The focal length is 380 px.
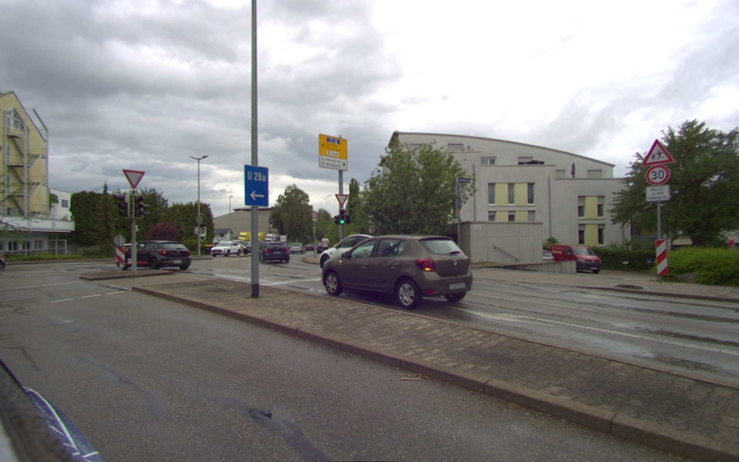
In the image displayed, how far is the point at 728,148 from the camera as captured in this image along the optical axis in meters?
28.0

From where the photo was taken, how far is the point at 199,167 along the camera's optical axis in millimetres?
34312

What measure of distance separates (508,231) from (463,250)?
14.5 meters

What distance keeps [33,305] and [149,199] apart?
5318 centimetres

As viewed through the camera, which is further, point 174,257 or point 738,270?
point 174,257

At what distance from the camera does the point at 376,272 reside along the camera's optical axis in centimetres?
832

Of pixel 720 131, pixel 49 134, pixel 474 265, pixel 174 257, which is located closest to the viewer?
pixel 474 265

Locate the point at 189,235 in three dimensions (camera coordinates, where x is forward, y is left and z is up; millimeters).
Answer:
(56830, 25801, -783)

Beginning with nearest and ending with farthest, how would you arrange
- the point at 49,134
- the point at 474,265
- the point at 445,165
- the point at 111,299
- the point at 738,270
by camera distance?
the point at 474,265
the point at 111,299
the point at 738,270
the point at 445,165
the point at 49,134

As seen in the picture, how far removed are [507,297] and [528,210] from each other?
32.5 metres

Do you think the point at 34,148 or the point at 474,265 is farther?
the point at 34,148

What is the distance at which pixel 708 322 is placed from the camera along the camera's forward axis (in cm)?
1066

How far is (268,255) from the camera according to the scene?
2435 cm

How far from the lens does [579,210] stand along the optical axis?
38.9 m

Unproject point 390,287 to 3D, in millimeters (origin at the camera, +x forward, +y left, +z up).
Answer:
(8030, -557, -1171)

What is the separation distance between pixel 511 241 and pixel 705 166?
664 inches

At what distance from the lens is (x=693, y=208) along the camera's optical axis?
95.8 feet

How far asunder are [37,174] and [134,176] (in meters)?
45.2

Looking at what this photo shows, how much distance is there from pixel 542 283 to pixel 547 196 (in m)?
30.3

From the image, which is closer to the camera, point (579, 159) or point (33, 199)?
point (579, 159)

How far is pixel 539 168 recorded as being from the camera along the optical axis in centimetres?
3874

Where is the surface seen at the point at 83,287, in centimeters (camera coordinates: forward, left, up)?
(1167, 851, -172)

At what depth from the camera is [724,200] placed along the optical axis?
2864cm
